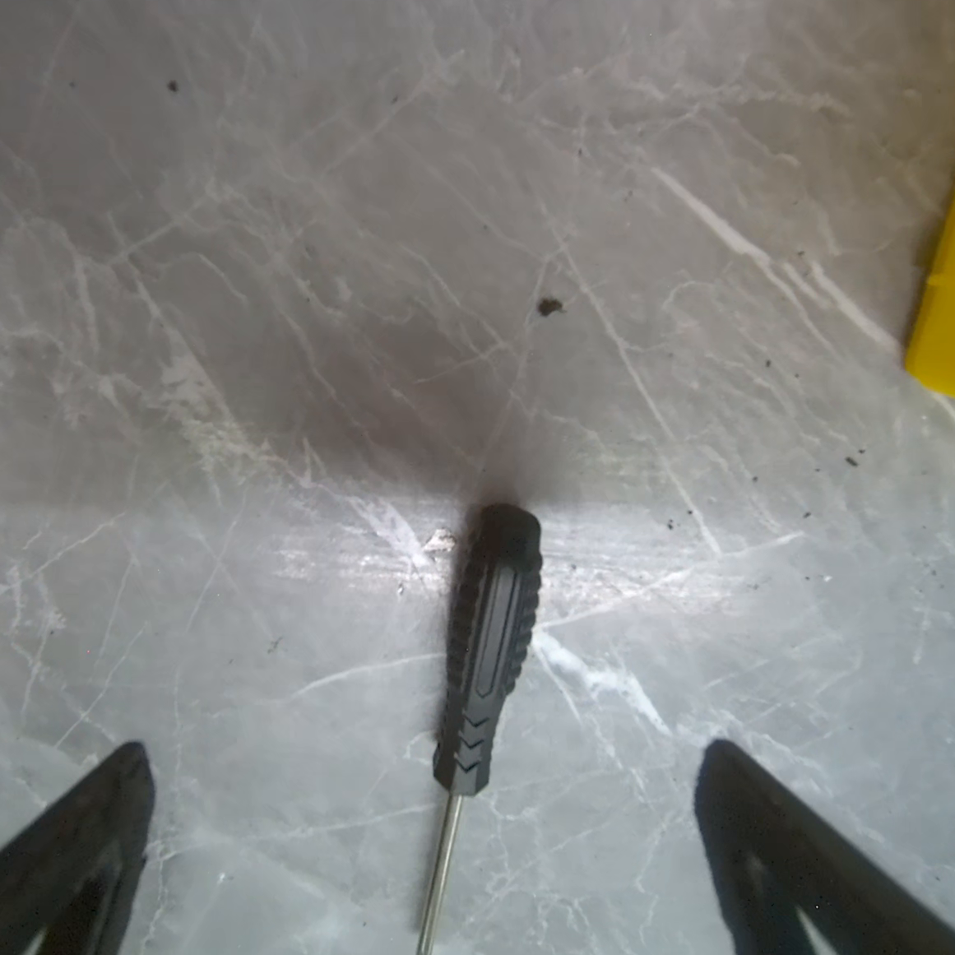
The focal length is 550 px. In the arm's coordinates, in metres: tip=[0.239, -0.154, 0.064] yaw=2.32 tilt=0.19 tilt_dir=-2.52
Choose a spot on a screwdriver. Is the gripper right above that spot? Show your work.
Screwdriver: at (499, 589)
Going straight down, the gripper lands at: (432, 605)
Offset right in the picture ≈ 0.015 m
Offset up in the picture ≈ 0.013 m
Picture right, in the arm's axes = (cos(yaw), sin(yaw)) = (cos(2.32), sin(2.32)) = (-0.681, 0.732)
Picture up, in the arm's axes = (-sin(yaw), cos(yaw)) = (-0.732, -0.681)
Move = offset right · picture right + offset up · picture up = 0.015 · (-0.681, 0.732) + 0.013 · (-0.732, -0.681) = (-0.020, 0.002) m
New position = tip + move = (0.239, -0.154) + (-0.020, 0.002) = (0.219, -0.152) m
Length of the move = √((-0.020)² + 0.002²) = 0.02010 m
Lined up (within 0.02 m)? 0.02010 ≥ 0.02, so no
